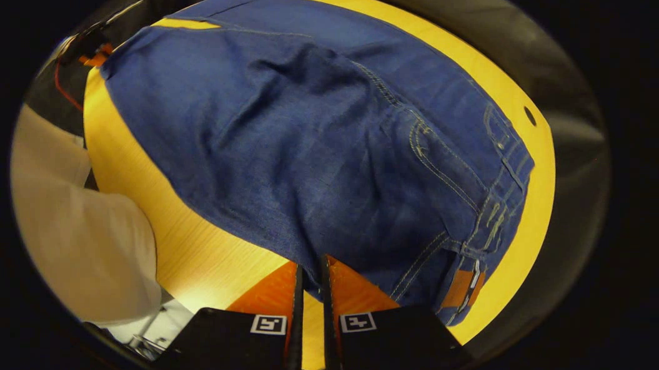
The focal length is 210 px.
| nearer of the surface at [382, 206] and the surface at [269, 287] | surface at [269, 287] |
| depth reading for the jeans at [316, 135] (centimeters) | 15.3 |
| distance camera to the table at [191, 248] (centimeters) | 13.6 |
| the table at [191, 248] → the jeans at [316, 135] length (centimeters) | 15.5 |
